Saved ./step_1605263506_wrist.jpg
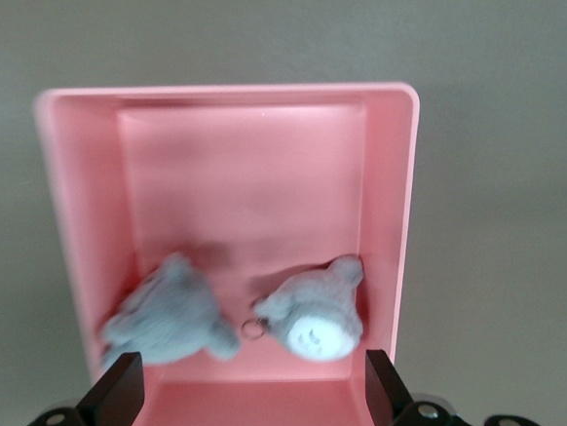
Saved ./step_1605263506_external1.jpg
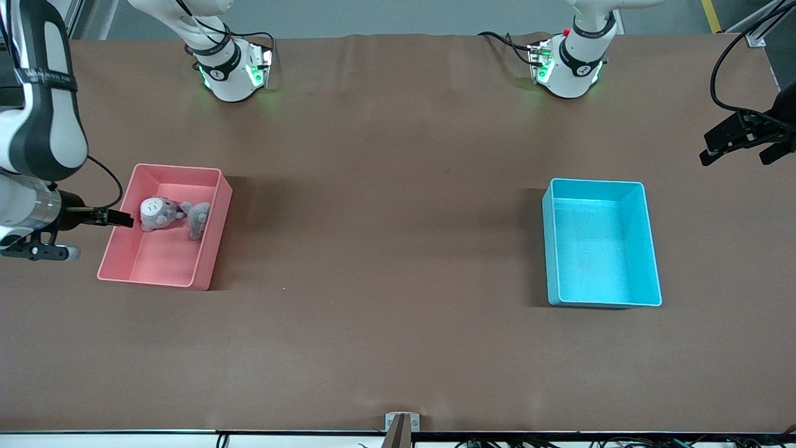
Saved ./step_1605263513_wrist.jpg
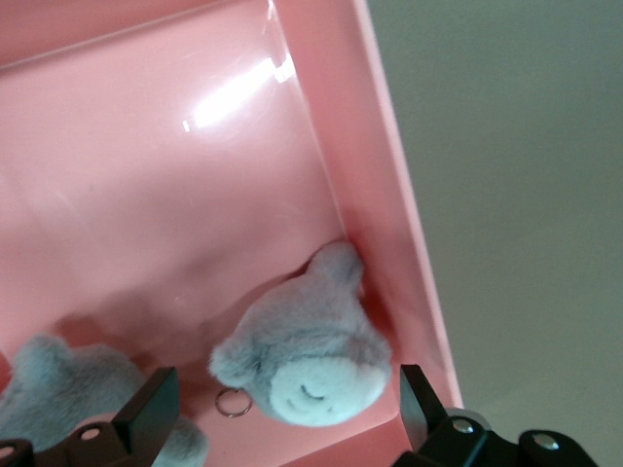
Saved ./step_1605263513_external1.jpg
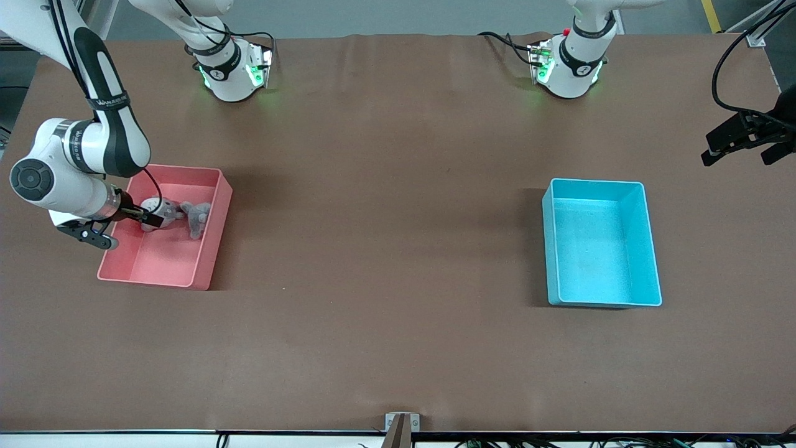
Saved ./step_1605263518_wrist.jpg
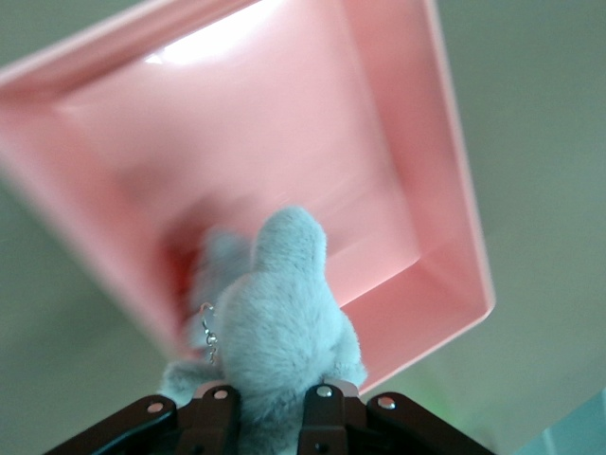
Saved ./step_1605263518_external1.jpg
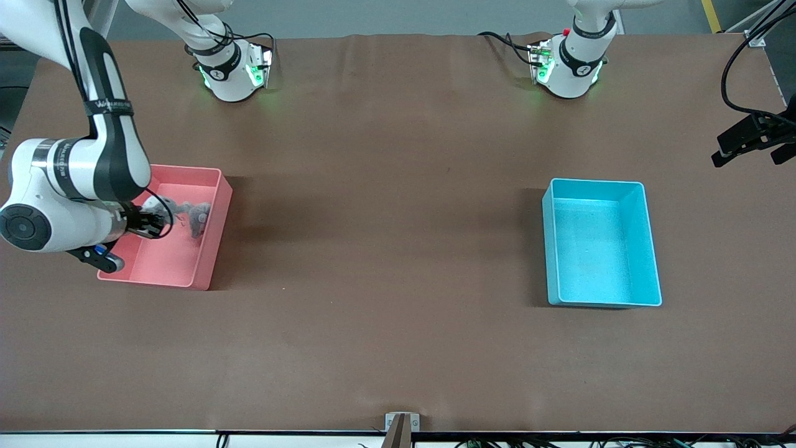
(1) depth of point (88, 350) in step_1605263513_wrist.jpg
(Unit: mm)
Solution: About 210 mm from the camera.
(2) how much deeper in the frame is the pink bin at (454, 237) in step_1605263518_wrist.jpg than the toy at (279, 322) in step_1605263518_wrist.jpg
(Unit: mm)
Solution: It's 190 mm deeper.
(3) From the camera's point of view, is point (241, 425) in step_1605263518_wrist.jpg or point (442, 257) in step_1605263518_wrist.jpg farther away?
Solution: Point (442, 257) in step_1605263518_wrist.jpg sits farther back.
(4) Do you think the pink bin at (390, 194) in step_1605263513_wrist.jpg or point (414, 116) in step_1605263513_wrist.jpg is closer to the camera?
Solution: That would be the pink bin at (390, 194) in step_1605263513_wrist.jpg.
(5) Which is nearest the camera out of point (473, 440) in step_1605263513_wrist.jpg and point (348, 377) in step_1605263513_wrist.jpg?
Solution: point (473, 440) in step_1605263513_wrist.jpg
